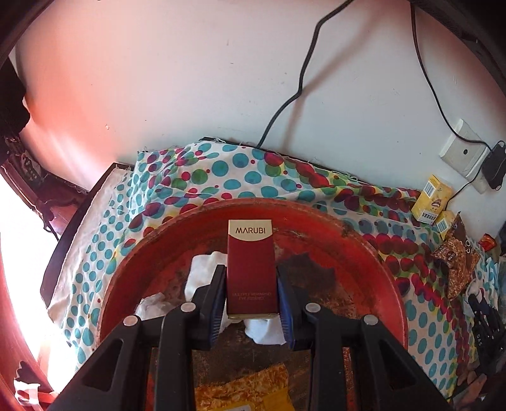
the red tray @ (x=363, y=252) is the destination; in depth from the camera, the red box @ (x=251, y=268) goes farther
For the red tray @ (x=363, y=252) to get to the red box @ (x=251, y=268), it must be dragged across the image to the left.
